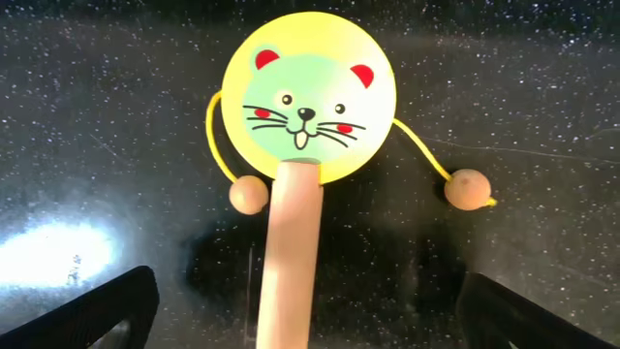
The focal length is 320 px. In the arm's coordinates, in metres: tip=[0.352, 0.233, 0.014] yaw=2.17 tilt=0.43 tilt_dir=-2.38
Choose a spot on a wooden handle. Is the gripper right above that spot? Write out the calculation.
Wooden handle: at (292, 262)
Going straight down, the gripper lands at: (309, 274)
Offset right in the image: about -0.004 m
Offset up in the image: about 0.010 m
Image right, in the arm's axes = (cos(yaw), sin(yaw)) = (cos(2.17), sin(2.17)) = (-0.564, 0.826)
Image up, in the arm's axes = (-sin(yaw), cos(yaw)) = (-0.826, -0.564)
Move = offset right * image right + offset up * image up = -0.004 * (-0.564, 0.826) + 0.010 * (-0.826, -0.564) = (-0.006, -0.009) m
Goal = tip + move = (0.352, 0.233) + (-0.006, -0.009) = (0.346, 0.224) m
Length of the move = sqrt((-0.006)^2 + (-0.009)^2) = 0.011 m
Lined up (within 0.02 m)? 0.011 < 0.02, so yes
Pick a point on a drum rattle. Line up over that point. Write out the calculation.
Drum rattle: at (308, 97)
Going straight down, the gripper lands at: (309, 274)
Offset right in the image: about -0.001 m
Offset up in the image: about 0.052 m
Image right, in the arm's axes = (cos(yaw), sin(yaw)) = (cos(2.17), sin(2.17)) = (-0.564, 0.826)
Image up, in the arm's axes = (-sin(yaw), cos(yaw)) = (-0.826, -0.564)
Move = offset right * image right + offset up * image up = -0.001 * (-0.564, 0.826) + 0.052 * (-0.826, -0.564) = (-0.042, -0.030) m
Goal = tip + move = (0.352, 0.233) + (-0.042, -0.030) = (0.310, 0.203) m
Length of the move = sqrt((-0.042)^2 + (-0.030)^2) = 0.052 m
Already lined up (within 0.02 m)? 0.052 >= 0.02, so no
